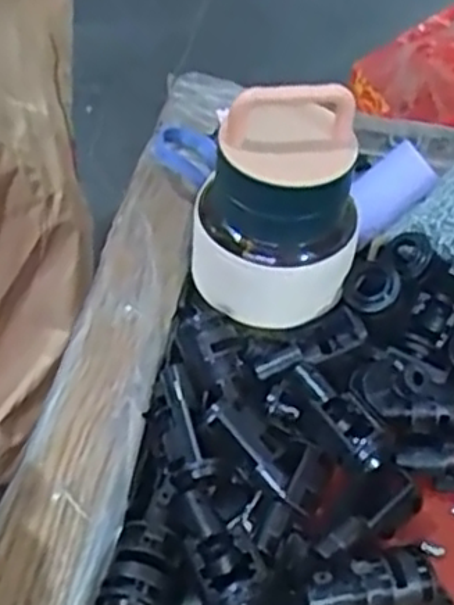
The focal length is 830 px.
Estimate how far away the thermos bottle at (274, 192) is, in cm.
37.9
